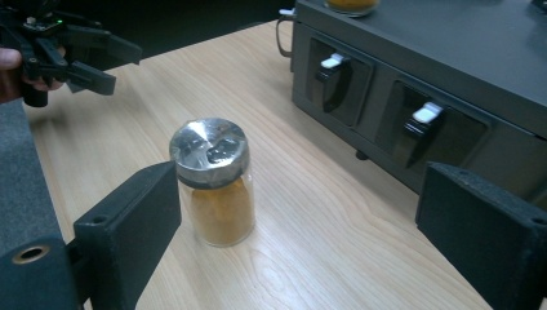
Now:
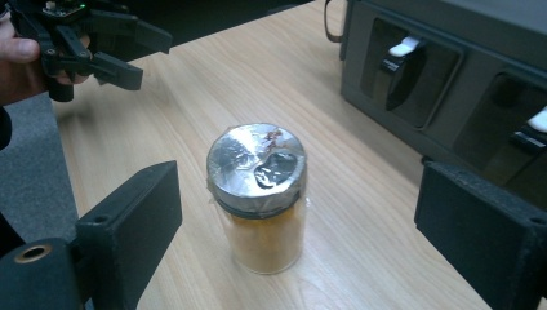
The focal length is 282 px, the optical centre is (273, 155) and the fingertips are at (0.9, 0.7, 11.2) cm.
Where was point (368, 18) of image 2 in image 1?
[306, 38]
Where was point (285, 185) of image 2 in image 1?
[229, 161]
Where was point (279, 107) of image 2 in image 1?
[239, 112]
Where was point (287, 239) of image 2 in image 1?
[236, 211]
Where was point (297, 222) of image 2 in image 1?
[247, 196]
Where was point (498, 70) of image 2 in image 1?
[395, 79]
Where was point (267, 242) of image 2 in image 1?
[222, 212]
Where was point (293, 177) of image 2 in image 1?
[235, 155]
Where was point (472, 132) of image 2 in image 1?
[386, 127]
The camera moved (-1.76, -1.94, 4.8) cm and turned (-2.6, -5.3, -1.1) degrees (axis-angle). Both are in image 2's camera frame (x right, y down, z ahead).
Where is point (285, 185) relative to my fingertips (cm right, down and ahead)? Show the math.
Match in image 1: (229, 161)
Lens distortion: small
Corrected for the turn = (229, 161) rotated by (2.6, 5.3, 1.1) degrees = (255, 148)
Parallax in y = 148 - 185 = -37 px
Pixels from centre = 148 - 155 = -7 px
Depth = (focal length × move down - pixels from centre × move ahead) / parallax = (282 × (-1.94) - (-7) × 4.8) / (-37) = (-547.08 - (-33.6)) / (-37) = -513.48 / (-37) = 13.9 cm
Right of the camera = (x - centre x) × depth / focal length = (285 - 273) × 13.9 / 282 = 0.6 cm
Down from the camera = (y - centre y) × depth / focal length = (185 - 155) × 13.9 / 282 = 1.5 cm
From the fingertips = (right, down, depth) - fingertips = (0.6, 1.5, 13.9) - (0.9, 0.7, 11.2) = (-0.3, 0.8, 2.7) cm
Would closing now pinch that exact spot? no
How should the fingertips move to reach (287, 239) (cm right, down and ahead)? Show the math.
Match in image 1: (236, 211)
Lens distortion: small
Corrected for the turn = (236, 211) rotated by (2.6, 5.3, 1.1) degrees = (262, 197)
Parallax in y = 197 - 239 = -42 px
Pixels from centre = 197 - 155 = 42 px
Depth = (focal length × move down - pixels from centre × move ahead) / parallax = (282 × (-1.94) - 42 × 4.8) / (-42) = (-547.08 - 201.6) / (-42) = -748.68 / (-42) = 17.8 cm
Right of the camera = (x - centre x) × depth / focal length = (287 - 273) × 17.8 / 282 = 0.9 cm
Down from the camera = (y - centre y) × depth / focal length = (239 - 155) × 17.8 / 282 = 5.3 cm
From the fingertips = (right, down, depth) - fingertips = (0.9, 5.3, 17.8) - (0.9, 0.7, 11.2) = (0.0, 4.6, 6.6) cm
Would closing now pinch that exact spot? no
